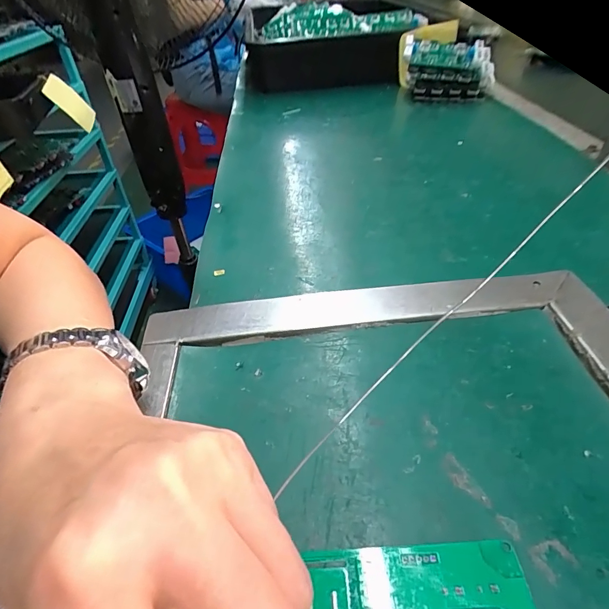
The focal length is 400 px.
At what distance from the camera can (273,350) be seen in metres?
0.251

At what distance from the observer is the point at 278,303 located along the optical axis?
0.894ft

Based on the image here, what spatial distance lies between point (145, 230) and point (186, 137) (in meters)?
0.908

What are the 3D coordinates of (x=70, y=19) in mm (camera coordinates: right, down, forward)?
(-367, -447, 620)

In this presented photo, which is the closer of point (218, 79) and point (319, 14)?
point (319, 14)

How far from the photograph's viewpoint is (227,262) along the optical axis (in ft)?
1.021

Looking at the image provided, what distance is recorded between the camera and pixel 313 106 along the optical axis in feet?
2.068

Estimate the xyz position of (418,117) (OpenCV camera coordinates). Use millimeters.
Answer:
(169, -277, 586)

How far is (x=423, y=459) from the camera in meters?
0.194

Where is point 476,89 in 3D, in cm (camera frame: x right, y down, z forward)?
(25.7, -32.0, 59.0)

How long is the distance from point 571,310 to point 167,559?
10.26 inches

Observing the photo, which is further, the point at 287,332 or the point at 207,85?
the point at 207,85

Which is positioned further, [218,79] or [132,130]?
[218,79]

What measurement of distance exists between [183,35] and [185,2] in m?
0.110

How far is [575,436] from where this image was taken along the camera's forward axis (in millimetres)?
197

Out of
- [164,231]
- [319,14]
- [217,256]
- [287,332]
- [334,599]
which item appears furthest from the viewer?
[164,231]

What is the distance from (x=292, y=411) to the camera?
0.218 m

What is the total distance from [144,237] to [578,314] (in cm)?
149.4

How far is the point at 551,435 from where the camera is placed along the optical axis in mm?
199

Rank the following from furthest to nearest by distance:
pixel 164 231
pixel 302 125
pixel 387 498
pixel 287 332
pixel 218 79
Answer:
pixel 218 79
pixel 164 231
pixel 302 125
pixel 287 332
pixel 387 498

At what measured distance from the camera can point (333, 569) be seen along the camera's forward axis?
14.3cm

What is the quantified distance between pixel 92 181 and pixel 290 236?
1.152 meters

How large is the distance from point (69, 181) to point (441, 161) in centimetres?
121.7
